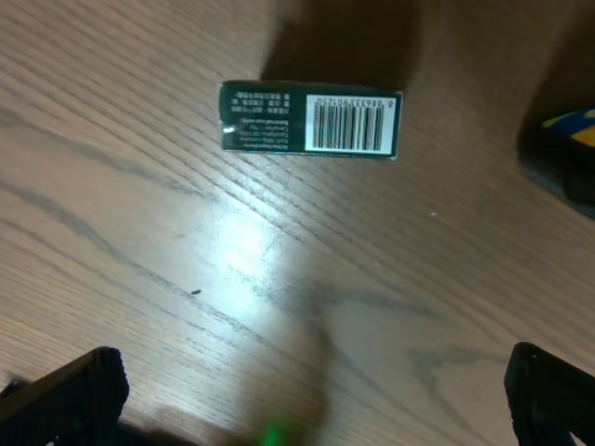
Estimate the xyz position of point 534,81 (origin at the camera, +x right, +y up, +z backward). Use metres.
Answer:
(0.111, 0.066, -0.185)

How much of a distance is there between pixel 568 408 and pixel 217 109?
0.604ft

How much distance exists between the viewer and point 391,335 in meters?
0.247

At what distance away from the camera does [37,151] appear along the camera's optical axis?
0.221 meters

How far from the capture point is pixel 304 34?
18.6 centimetres

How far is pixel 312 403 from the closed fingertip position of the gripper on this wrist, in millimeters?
199

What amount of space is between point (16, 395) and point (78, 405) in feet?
0.040

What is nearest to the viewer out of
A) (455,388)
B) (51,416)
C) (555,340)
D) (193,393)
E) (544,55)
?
(51,416)

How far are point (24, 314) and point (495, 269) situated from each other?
0.974 ft

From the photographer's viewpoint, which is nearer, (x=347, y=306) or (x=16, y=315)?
(x=347, y=306)

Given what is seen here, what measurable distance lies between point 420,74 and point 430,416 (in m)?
0.219

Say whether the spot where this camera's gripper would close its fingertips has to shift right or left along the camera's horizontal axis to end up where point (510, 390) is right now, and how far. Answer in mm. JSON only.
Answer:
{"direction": "right", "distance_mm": 49}

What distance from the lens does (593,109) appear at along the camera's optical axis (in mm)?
181

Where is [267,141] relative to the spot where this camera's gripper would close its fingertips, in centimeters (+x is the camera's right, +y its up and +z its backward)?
(-1.2, 6.3, -4.9)

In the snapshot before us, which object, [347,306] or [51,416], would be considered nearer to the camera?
[51,416]

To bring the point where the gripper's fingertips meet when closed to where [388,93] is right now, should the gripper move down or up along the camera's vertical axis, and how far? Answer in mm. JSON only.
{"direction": "up", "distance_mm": 78}

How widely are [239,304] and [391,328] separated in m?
0.094

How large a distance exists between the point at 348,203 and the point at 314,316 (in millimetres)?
76

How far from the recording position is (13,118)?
0.216 meters

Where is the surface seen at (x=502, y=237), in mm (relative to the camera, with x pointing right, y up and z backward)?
(111, -8, -215)

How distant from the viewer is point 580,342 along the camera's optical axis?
236mm

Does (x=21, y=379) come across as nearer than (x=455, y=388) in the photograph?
No

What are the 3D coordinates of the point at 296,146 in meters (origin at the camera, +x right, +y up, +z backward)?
(0.000, 0.027, -0.144)

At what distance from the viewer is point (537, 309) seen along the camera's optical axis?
230 mm

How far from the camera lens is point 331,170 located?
0.210m

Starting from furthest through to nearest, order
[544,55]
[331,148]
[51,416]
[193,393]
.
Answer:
[193,393]
[544,55]
[331,148]
[51,416]

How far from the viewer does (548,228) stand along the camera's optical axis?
0.211m
